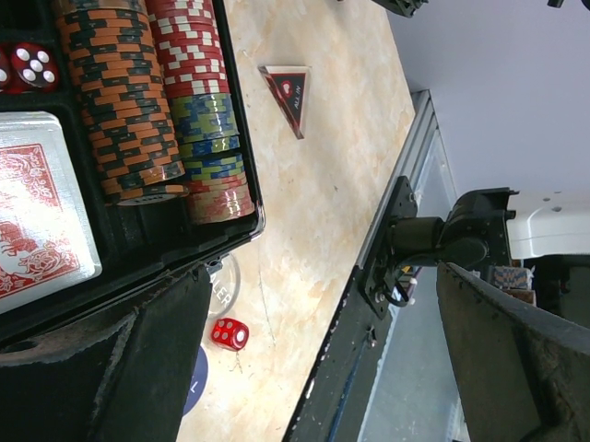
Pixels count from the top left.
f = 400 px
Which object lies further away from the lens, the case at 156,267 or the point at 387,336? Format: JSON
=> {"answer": "point at 387,336"}
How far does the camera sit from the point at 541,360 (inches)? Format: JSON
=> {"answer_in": 2.9}
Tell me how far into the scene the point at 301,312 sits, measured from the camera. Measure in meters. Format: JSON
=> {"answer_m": 0.357}
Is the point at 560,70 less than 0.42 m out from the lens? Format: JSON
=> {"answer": false}
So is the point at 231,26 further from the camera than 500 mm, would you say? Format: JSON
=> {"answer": false}
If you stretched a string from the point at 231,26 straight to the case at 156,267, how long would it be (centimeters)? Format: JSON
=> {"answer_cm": 19.6}
